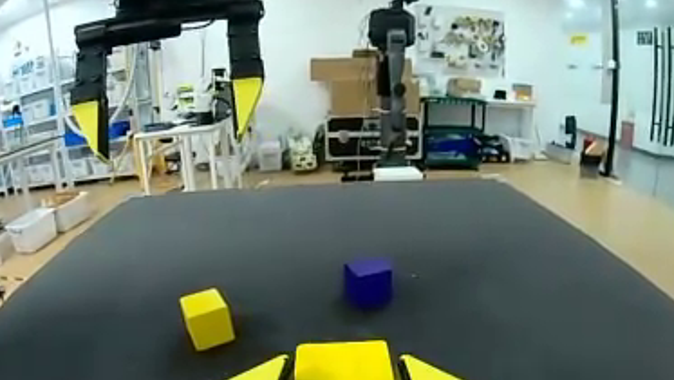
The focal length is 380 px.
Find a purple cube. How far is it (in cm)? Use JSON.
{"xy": [365, 275], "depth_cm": 29.4}
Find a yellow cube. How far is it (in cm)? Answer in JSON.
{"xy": [205, 308], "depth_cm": 24.9}
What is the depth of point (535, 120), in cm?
445.0
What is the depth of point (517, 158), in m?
4.29
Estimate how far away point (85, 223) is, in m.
2.58
